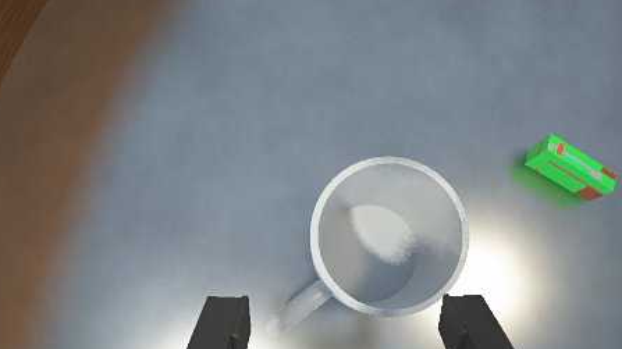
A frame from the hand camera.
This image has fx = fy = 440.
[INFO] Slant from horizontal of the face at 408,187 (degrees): 89
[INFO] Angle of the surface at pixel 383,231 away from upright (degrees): 90
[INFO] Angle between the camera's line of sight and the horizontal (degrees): 74
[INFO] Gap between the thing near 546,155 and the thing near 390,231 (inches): 3.8
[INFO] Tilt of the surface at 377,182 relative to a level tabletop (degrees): 89
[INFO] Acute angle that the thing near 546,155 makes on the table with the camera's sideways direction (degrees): 28
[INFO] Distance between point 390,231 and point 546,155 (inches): 4.7
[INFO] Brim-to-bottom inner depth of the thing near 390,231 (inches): 3.2
